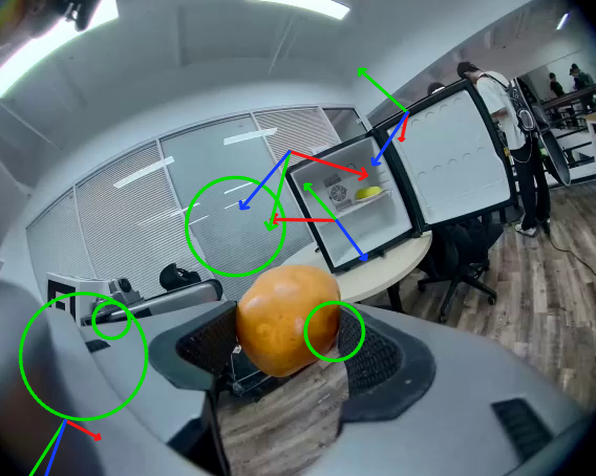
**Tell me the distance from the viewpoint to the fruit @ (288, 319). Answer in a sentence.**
The camera is separated from the fruit @ (288, 319) by 0.078 m.

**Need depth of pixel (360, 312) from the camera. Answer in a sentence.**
The scene depth at pixel (360, 312) is 0.078 m.

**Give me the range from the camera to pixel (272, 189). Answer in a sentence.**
The scene depth at pixel (272, 189) is 1.614 m.

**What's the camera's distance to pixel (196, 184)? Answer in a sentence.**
Looking through the camera, pixel (196, 184) is about 1.302 m away.

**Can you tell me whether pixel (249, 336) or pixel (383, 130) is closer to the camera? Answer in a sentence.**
The nearer to the camera, of pixel (249, 336) and pixel (383, 130), is pixel (249, 336).

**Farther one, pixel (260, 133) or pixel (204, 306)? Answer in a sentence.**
Comparing pixel (260, 133) with pixel (204, 306), the object at greater depth is pixel (260, 133).

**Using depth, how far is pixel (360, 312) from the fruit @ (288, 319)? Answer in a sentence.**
Measured in 3D, the distance from pixel (360, 312) to the fruit @ (288, 319) is 0.038 m.

